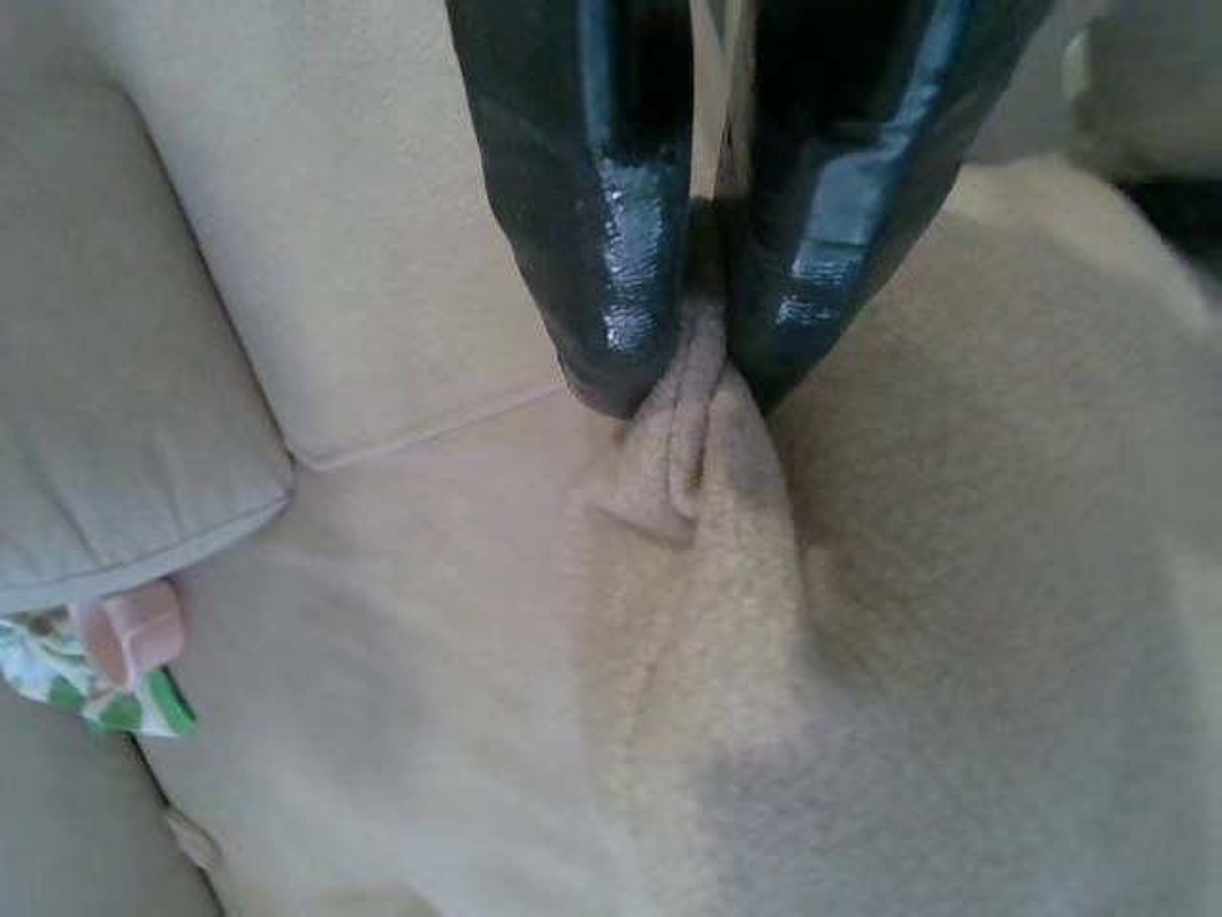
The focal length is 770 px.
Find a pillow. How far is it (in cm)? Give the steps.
Position in the image: (142, 457)
Endpoints: (145, 140), (145, 581)
Apparent size = 581 − 140 = 441 px
Actual size ≈ 19.4 cm
Depth = focal length × actual size ÷ apparent size = 770 × 19.4 ÷ 441 = 33.9 cm
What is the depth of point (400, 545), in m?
0.331
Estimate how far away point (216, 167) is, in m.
0.310
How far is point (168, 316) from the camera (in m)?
0.326
